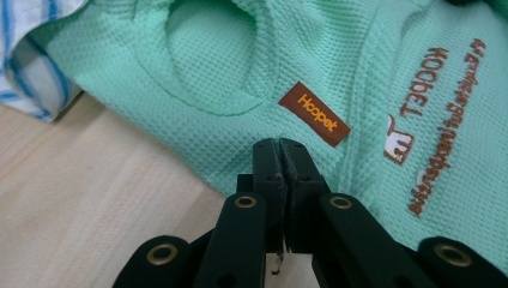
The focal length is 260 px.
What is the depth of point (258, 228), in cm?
6.0
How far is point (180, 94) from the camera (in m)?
0.101
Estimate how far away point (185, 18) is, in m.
0.119
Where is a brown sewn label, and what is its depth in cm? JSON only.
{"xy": [314, 114], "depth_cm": 10.1}
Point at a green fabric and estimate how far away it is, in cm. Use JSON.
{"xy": [210, 66], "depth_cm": 11.0}
